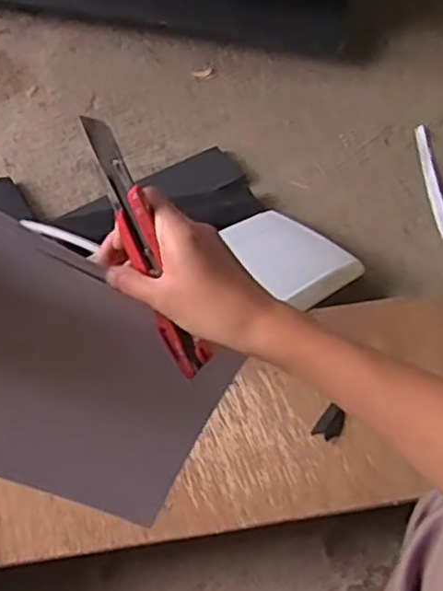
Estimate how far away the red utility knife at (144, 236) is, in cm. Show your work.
Edge pixels: (85, 115), (197, 373)
True size parallel to the image plane ≈ 17.5 cm
Size in the image = √((197 - 85)² + (373 - 115)²) = 281 px
Focal length ≈ 690 px
Distance from the camera = focal length · true size / size in the image = 690 · 17.5 / 281 = 43.0 cm
